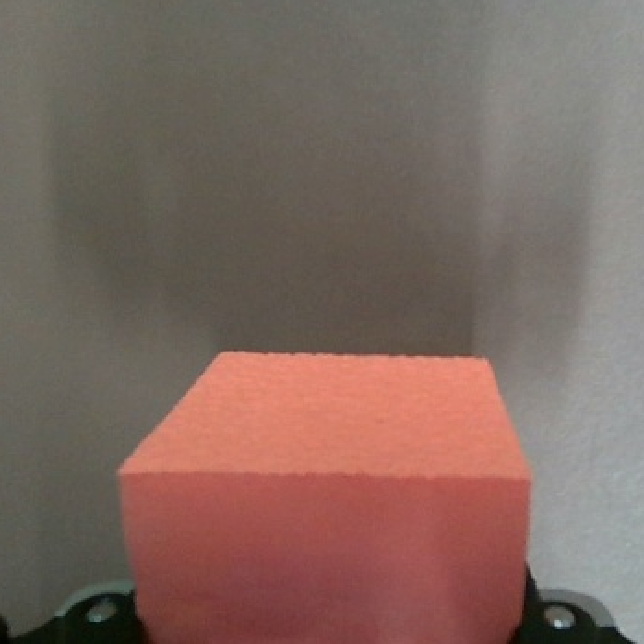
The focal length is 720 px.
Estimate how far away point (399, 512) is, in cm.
10.5
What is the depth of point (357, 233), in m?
0.192
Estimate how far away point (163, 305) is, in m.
0.204
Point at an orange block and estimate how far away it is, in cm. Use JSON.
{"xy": [325, 506], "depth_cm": 10.5}
